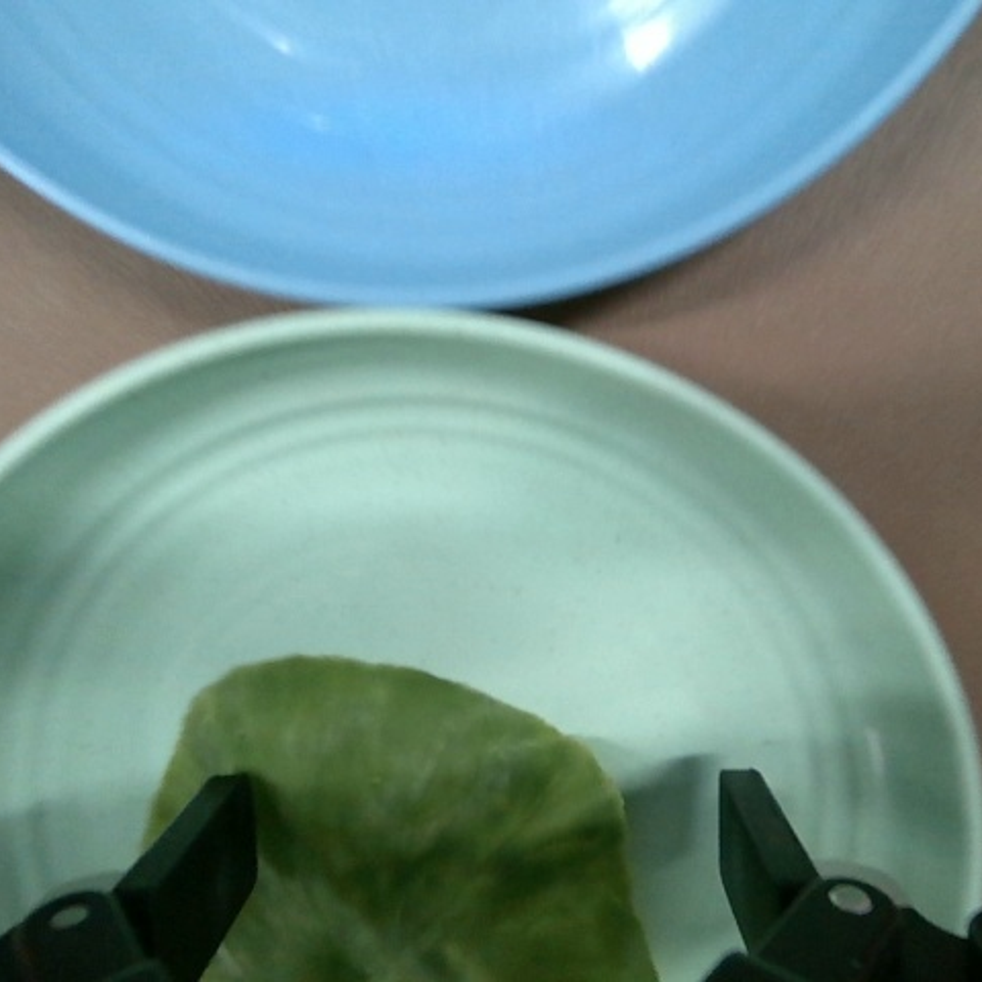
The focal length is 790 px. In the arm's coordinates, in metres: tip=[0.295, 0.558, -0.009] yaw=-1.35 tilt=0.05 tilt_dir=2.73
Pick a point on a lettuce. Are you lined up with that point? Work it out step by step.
Lettuce: at (418, 821)
Spot straight below the gripper: (488, 782)
Offset right in the picture ≈ -0.010 m
Offset up in the picture ≈ 0.006 m, ignoring height (the point only appears below the landing spot because of the viewpoint)
Picture right, in the arm's axes = (cos(yaw), sin(yaw)) = (cos(-1.35), sin(-1.35)) = (0.219, -0.976)
Picture up, in the arm's axes = (-sin(yaw), cos(yaw)) = (0.976, 0.219)
Move = offset right × picture right + offset up × picture up = -0.010 × (0.219, -0.976) + 0.006 × (0.976, 0.219) = (0.004, 0.011) m
Goal = tip + move = (0.295, 0.558) + (0.004, 0.011) = (0.299, 0.569) m
Distance to move = √(0.004² + 0.011²) = 0.012 m
Lined up (within 0.02 m)? 0.012 < 0.02, so yes
